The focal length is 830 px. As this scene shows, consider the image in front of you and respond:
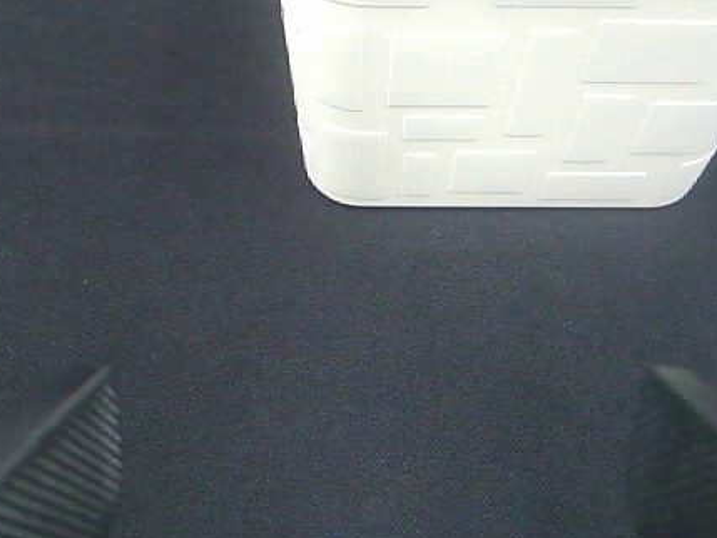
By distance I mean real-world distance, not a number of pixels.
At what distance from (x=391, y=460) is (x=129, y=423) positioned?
0.116 metres

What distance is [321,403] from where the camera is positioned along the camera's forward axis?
38.5cm

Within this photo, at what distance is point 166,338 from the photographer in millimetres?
401

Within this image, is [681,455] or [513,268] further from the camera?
[513,268]

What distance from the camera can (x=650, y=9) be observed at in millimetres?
324

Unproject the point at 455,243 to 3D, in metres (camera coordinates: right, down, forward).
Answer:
(0.051, -0.014, 0.438)

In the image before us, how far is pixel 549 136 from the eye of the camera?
0.394 meters

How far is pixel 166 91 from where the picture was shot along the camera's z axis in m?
0.491

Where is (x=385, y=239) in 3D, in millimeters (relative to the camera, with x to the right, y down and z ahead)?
(14, -15, 438)

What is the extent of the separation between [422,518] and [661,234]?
0.203 m

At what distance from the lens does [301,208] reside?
0.448 metres

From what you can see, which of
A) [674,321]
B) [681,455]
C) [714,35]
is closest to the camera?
[681,455]

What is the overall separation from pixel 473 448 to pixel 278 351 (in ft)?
0.329

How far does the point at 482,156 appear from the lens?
408mm

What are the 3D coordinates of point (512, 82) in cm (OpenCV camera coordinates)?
(6.7, -8.2, 36.1)

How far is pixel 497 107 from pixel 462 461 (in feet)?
0.520

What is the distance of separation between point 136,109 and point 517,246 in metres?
0.231

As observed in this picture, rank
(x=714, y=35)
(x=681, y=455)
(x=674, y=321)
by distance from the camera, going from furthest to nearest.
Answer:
(x=674, y=321)
(x=714, y=35)
(x=681, y=455)

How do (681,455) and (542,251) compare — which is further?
(542,251)

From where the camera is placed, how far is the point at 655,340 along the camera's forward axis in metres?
0.410

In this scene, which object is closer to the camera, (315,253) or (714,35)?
(714,35)

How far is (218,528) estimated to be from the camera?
0.354 m

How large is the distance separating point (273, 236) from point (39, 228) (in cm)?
11.9
